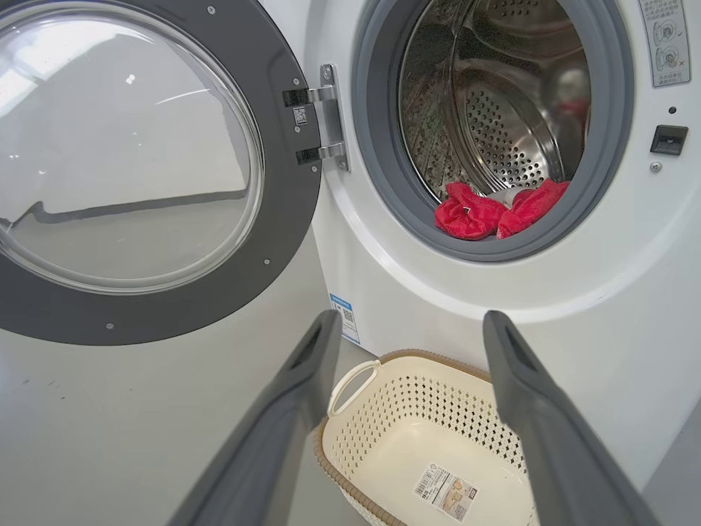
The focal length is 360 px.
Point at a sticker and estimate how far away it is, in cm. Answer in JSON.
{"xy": [441, 490], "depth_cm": 49.8}
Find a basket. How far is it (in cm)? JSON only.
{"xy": [415, 439], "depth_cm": 57.0}
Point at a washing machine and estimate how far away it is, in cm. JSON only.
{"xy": [169, 128], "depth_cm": 38.9}
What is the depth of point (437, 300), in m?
0.524
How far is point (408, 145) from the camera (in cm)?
55.8
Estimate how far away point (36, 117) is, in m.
0.316
